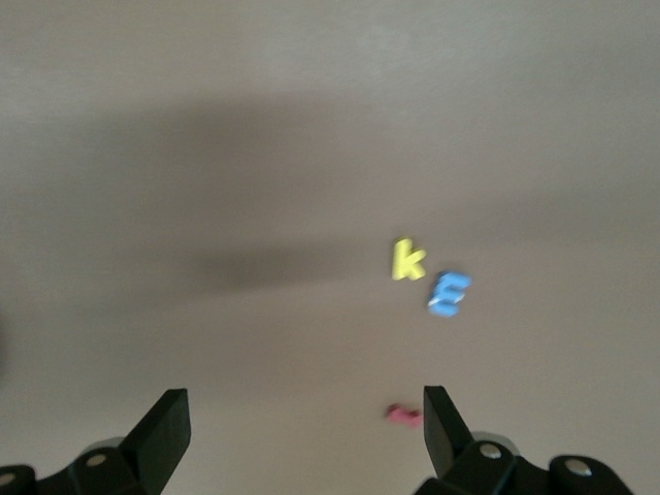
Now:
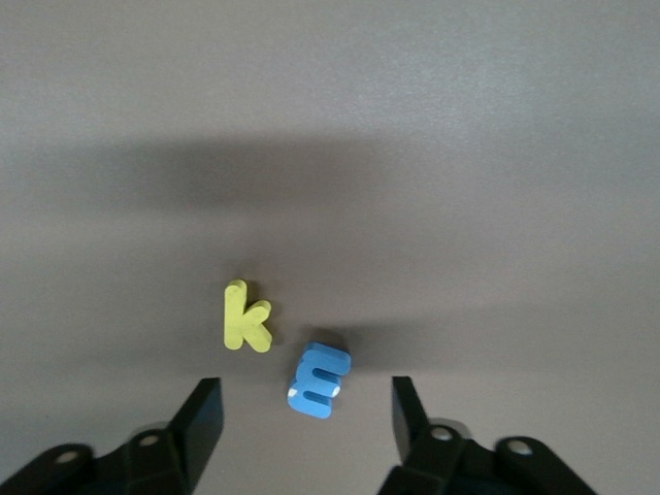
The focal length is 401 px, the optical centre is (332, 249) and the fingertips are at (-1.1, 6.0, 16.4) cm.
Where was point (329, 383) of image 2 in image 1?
[456, 295]
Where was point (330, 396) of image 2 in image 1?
[456, 302]
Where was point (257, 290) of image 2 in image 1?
[413, 241]
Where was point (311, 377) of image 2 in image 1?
[444, 292]
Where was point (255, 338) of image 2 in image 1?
[410, 272]
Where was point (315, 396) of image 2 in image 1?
[446, 303]
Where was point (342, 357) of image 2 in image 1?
[465, 278]
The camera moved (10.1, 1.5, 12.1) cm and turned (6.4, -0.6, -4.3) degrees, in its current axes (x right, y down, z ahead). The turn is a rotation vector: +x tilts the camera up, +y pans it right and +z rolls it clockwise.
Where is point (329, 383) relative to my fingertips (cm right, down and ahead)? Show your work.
Same point in image 1: (456, 295)
Lens distortion: small
Without the rotation = (456, 295) rotated by (-6.4, 0.6, 4.3) degrees = (458, 351)
Shift in x = 458 - 329 = 129 px
Pixels from centre = 458 - 332 = 126 px
Depth = (focal length × move right - pixels from centre × move ahead) / shift = (401 × 10.1 - 126 × 12.1) / 129 = (4050.1 - 1524.6) / 129 = 2525.5 / 129 = 19.6 cm
Right of the camera = (x - centre x) × depth / focal length = (329 - 332) × 19.6 / 401 = -0.1 cm
Down from the camera = (y - centre y) × depth / focal length = (383 - 249) × 19.6 / 401 = 6.5 cm
Offset = (right, down, depth) - fingertips = (-0.1, 6.5, 19.6) - (-1.1, 6.0, 16.4) = (1.0, 0.5, 3.2) cm
Between the fingers? no
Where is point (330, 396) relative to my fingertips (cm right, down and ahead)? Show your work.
Same point in image 1: (456, 302)
Lens distortion: small
Without the rotation = (456, 302) rotated by (-6.4, 0.6, 4.3) degrees = (457, 358)
Shift in x = 457 - 330 = 127 px
Pixels from centre = 457 - 332 = 125 px
Depth = (focal length × move right - pixels from centre × move ahead) / shift = (401 × 10.1 - 125 × 12.1) / 127 = (4050.1 - 1512.5) / 127 = 2537.6 / 127 = 20.0 cm
Right of the camera = (x - centre x) × depth / focal length = (330 - 332) × 20.0 / 401 = -0.1 cm
Down from the camera = (y - centre y) × depth / focal length = (396 - 249) × 20.0 / 401 = 7.3 cm
Offset = (right, down, depth) - fingertips = (-0.1, 7.3, 20.0) - (-1.1, 6.0, 16.4) = (1.0, 1.3, 3.6) cm
Between the fingers? no
